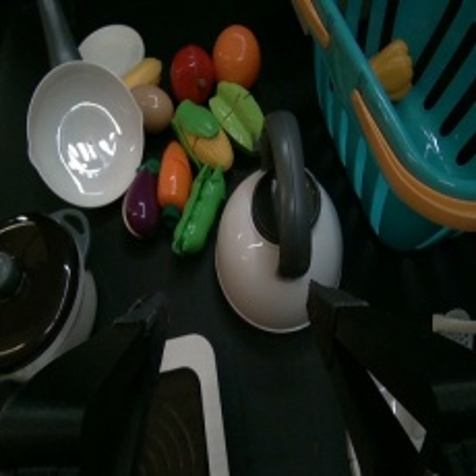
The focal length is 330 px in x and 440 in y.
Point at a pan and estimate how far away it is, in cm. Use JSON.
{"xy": [83, 125], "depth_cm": 36.6}
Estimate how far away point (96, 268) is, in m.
0.334
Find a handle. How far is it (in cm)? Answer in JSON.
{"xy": [458, 214], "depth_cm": 19.6}
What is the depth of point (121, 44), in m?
0.441
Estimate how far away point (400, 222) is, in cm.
26.6
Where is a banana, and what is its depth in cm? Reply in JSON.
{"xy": [147, 71], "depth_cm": 38.1}
